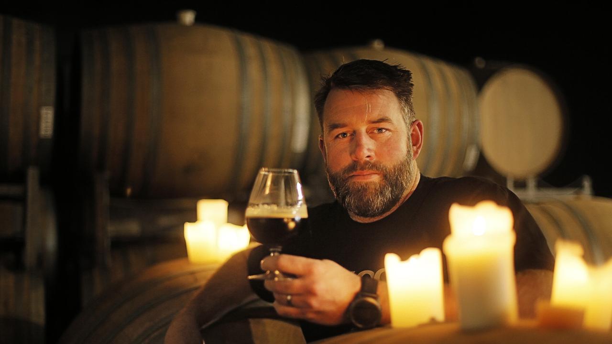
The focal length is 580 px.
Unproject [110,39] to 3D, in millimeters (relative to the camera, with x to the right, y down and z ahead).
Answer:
(-1030, -700, 3037)

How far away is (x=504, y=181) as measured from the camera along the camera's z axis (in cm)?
414

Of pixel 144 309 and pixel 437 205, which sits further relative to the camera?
pixel 144 309

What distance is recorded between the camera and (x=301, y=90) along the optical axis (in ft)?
11.0

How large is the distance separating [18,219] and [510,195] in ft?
8.15

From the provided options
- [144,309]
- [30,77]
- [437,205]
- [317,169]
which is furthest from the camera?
[317,169]

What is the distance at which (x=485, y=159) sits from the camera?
4.05 meters

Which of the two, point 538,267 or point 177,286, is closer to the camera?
point 538,267

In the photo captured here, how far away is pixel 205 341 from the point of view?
1.49m

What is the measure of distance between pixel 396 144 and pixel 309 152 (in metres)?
2.30

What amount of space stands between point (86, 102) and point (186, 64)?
21.3 inches

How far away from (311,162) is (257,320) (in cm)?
205

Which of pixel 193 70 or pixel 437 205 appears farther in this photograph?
pixel 193 70

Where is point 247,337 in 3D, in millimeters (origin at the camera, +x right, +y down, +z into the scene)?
(-153, 434, 1513)

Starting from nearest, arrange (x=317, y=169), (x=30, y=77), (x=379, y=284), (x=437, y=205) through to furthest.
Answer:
(x=379, y=284) → (x=437, y=205) → (x=30, y=77) → (x=317, y=169)

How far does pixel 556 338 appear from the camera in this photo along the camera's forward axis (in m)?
0.63

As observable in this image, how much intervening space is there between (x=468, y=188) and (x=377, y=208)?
0.22 meters

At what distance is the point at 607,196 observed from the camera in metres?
4.83

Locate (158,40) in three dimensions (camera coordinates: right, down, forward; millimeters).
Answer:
(-785, -703, 3074)

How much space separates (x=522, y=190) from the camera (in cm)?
422

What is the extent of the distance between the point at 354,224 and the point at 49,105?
7.04 feet

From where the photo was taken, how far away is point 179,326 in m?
1.43

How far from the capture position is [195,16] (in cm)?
450
